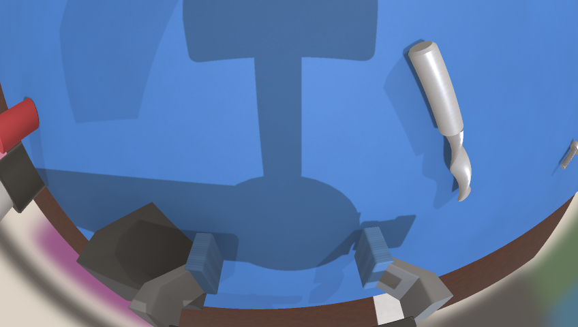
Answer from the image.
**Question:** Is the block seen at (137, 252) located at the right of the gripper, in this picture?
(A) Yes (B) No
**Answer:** B

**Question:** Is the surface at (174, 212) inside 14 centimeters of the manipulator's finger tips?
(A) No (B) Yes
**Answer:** B

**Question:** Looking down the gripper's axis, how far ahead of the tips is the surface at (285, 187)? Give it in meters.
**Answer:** 0.006 meters

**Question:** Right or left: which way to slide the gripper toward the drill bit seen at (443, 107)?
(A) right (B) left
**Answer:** A

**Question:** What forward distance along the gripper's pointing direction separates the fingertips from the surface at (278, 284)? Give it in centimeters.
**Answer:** 0.9 centimeters

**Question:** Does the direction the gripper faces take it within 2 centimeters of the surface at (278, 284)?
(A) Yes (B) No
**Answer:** B

